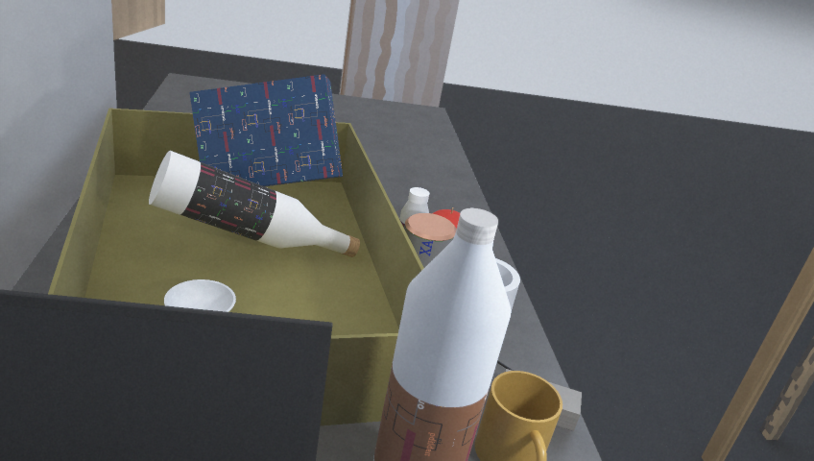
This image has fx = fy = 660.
1. Which is further into the scene, the point at x=470, y=103 or the point at x=299, y=209?
The point at x=470, y=103
2. What's the camera-distance offset of the bowl near x=201, y=296 beyond the point at x=239, y=446?
12.8 inches
3. What's farther from the viewpoint: the point at x=45, y=41 or the bottle near x=241, y=206?
The point at x=45, y=41
4. As seen in the photo, which lies farther from the camera: the point at x=303, y=428 or the point at x=325, y=177?
The point at x=325, y=177
